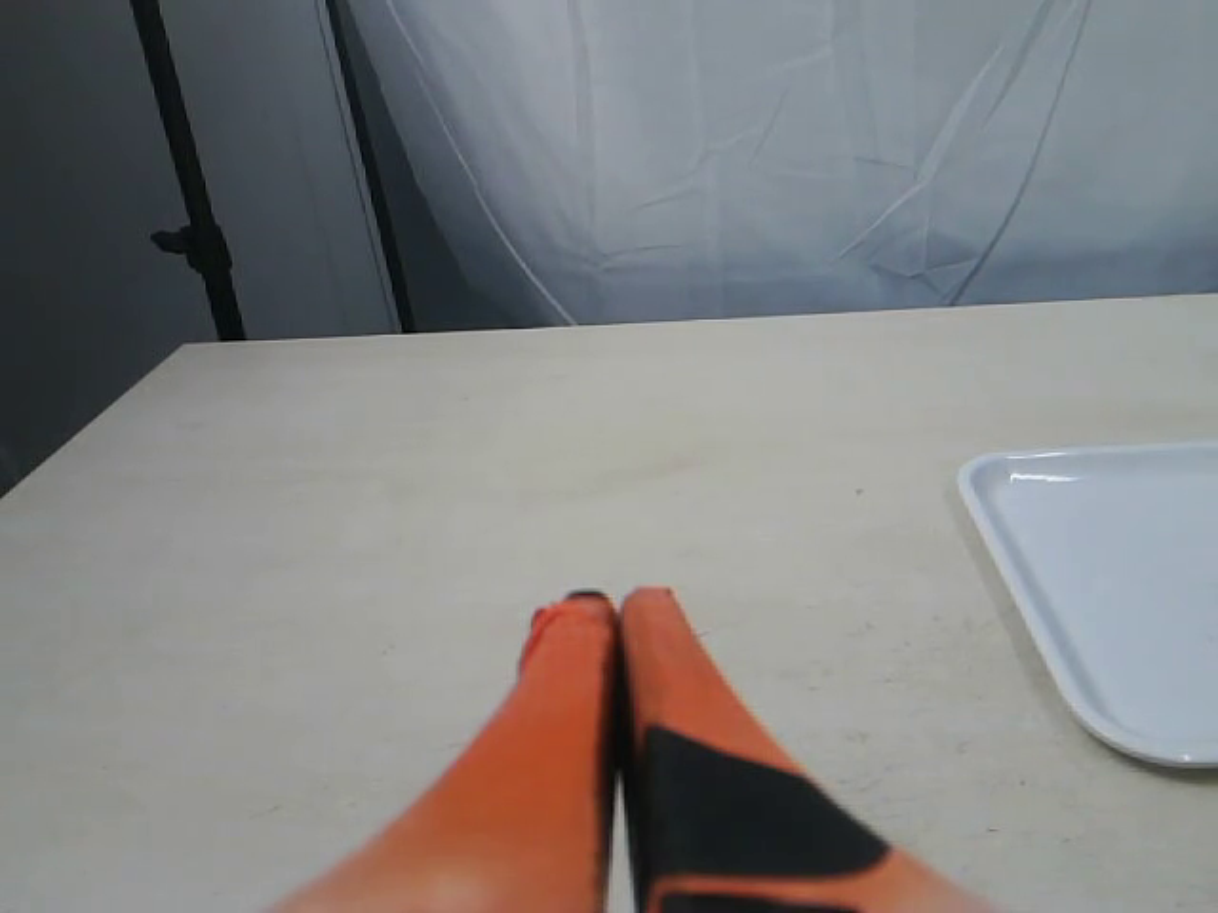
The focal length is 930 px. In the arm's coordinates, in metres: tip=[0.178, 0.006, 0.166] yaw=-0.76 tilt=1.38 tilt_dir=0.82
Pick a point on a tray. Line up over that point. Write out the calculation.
Tray: pixel (1104, 573)
Going straight down, the gripper lands: below the image
Error right in the image ≈ 0.216 m
Error up in the image ≈ 0.244 m
Image right, in the arm's axes = (cos(yaw), sin(yaw)) = (cos(-0.76), sin(-0.76)) = (0.725, -0.689)
Image up, in the arm's axes = (-sin(yaw), cos(yaw)) = (0.689, 0.725)
Move = error right × image right + error up × image up = 0.216 × (0.725, -0.689) + 0.244 × (0.689, 0.725) = (0.325, 0.028) m
New position = tip + move = (0.178, 0.006) + (0.325, 0.028) = (0.503, 0.034) m
Distance to move = √(0.325² + 0.028²) = 0.326 m
Lined up before the move (within 0.02 m)? 0.326 ≥ 0.02, so no
